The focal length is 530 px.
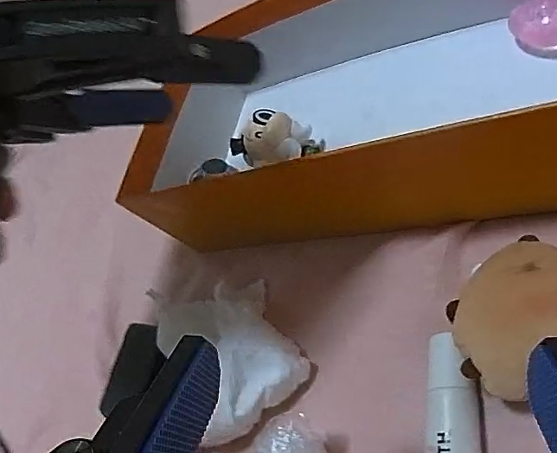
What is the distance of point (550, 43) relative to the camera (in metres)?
0.219

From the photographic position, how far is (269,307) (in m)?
0.264

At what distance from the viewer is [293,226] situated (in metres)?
0.256

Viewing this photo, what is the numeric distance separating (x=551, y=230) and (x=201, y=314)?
15.9 centimetres

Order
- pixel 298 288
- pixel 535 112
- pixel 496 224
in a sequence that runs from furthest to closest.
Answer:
1. pixel 298 288
2. pixel 496 224
3. pixel 535 112

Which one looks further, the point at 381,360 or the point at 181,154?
the point at 181,154

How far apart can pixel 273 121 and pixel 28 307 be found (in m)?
0.323

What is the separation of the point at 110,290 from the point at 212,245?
0.376ft

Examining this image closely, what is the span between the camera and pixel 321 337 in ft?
0.770

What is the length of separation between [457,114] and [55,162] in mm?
498

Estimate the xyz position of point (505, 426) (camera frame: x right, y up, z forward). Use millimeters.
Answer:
(76, -71, 163)

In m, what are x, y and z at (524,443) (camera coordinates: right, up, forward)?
(0.080, -0.075, 0.155)

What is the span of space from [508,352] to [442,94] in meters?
0.150

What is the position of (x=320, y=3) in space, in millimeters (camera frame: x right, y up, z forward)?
(21, 127, 283)

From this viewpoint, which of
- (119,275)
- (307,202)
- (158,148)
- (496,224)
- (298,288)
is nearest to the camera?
(496,224)

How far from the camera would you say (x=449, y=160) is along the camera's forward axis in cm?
17.8

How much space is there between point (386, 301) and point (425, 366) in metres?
0.036

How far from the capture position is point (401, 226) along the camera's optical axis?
0.754 feet

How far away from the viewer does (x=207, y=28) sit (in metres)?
0.323

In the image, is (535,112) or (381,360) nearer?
(535,112)

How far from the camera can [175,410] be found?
9.1 cm

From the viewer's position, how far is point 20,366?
421mm

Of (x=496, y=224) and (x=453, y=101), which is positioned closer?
(x=496, y=224)
